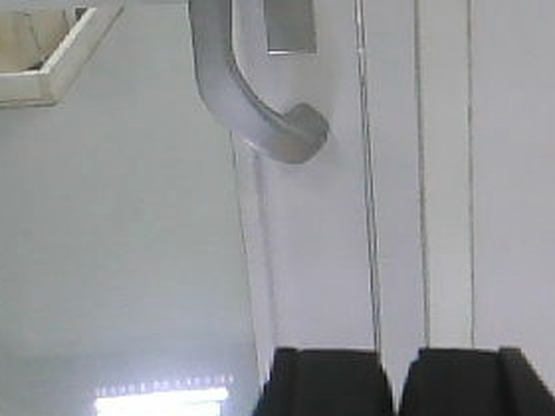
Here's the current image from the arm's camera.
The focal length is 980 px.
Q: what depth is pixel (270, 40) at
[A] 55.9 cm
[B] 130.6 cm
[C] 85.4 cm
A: [A]
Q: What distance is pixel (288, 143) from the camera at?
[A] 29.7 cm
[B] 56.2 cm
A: [B]
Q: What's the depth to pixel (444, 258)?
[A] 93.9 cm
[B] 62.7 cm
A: [B]
